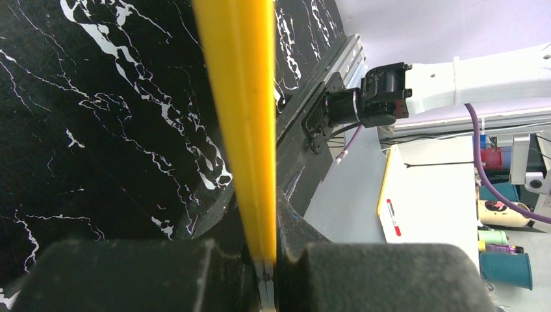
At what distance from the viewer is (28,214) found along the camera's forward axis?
177 mm

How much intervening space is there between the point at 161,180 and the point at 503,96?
0.440 meters

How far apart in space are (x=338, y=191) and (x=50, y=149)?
476 mm

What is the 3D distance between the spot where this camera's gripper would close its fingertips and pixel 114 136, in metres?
0.147

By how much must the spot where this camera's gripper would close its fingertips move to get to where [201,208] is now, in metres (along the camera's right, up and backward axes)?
(-0.068, -0.034, -0.140)

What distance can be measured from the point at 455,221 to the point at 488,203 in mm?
309

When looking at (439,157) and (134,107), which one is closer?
(134,107)

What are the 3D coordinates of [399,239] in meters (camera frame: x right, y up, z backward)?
(0.403, -0.252, -0.870)

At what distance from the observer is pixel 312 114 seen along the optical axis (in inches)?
18.83

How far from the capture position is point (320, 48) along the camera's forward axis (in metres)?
0.539

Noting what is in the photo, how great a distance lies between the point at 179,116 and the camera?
0.274 meters

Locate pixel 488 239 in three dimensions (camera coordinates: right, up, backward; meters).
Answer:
(1.755, -0.651, -2.235)

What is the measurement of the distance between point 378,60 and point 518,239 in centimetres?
249.4

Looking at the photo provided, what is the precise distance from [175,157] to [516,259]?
8.620 feet

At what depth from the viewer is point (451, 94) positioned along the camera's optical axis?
393mm

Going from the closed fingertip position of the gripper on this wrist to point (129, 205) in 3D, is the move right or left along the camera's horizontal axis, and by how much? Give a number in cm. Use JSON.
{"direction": "left", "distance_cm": 11.4}

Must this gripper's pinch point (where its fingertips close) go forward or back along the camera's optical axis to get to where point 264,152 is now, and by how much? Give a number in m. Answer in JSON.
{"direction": "back", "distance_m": 0.098}

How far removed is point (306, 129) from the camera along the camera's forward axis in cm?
46.4

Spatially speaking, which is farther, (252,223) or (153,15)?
(153,15)

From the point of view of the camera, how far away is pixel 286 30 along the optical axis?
0.444m

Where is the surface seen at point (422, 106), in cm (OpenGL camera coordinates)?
(22.6, 7.7, -41.7)

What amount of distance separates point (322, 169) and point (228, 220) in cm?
42.7

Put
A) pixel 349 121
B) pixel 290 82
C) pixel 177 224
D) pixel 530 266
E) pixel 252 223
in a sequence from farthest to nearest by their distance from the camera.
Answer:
pixel 530 266 → pixel 349 121 → pixel 290 82 → pixel 177 224 → pixel 252 223

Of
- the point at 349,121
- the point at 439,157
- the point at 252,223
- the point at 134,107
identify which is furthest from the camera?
the point at 439,157

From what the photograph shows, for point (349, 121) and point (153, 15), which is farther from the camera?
point (349, 121)

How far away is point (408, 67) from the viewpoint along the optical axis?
429 millimetres

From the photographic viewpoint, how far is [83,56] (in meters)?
0.208
